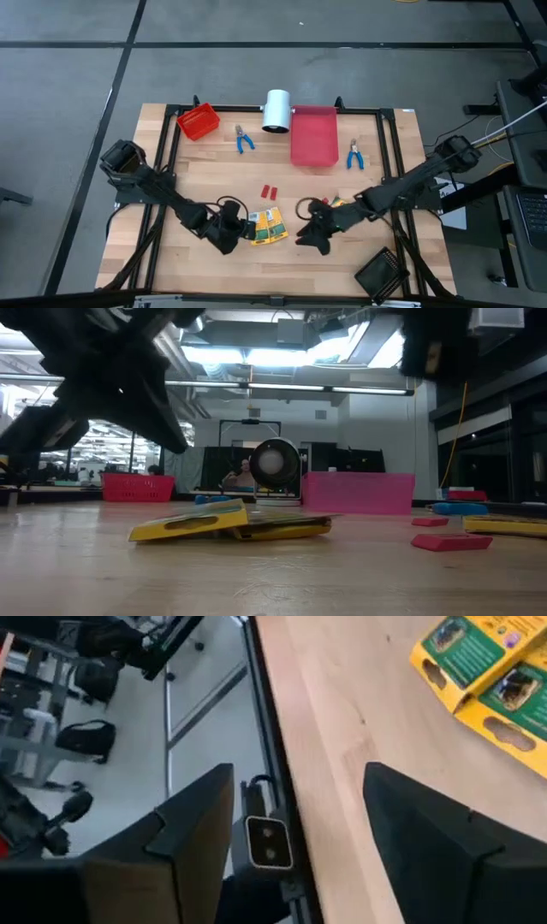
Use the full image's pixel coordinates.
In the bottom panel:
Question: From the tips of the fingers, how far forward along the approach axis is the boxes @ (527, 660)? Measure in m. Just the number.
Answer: 0.127

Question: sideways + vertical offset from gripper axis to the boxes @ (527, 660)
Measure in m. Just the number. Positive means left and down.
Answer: (-0.145, -0.007)

